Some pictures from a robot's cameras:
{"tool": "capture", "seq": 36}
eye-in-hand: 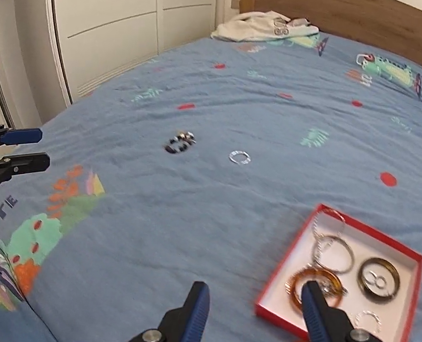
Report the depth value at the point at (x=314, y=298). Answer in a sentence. I'd say 8.9 centimetres.
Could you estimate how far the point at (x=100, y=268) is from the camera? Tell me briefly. About 36.1 centimetres.
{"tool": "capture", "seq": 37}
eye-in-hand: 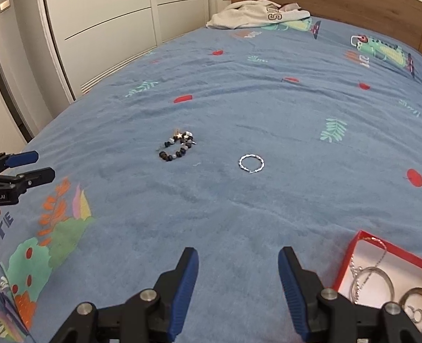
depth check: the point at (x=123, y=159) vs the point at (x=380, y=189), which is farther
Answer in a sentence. The point at (x=123, y=159) is the farther one.
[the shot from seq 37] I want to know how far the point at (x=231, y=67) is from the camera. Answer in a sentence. It's about 64.2 centimetres away.
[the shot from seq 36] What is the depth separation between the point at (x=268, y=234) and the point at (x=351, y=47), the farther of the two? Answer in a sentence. The gap is 79.6 centimetres.
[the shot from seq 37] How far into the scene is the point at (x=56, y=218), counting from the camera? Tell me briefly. Around 34.1 centimetres.
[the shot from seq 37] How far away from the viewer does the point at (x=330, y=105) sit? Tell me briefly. About 47.4 centimetres from the camera.
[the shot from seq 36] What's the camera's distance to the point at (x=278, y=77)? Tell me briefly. Depth: 89.3 centimetres.
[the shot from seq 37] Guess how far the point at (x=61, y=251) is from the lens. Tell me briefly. About 29.5 centimetres.
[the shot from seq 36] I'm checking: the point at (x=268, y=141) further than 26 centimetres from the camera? Yes
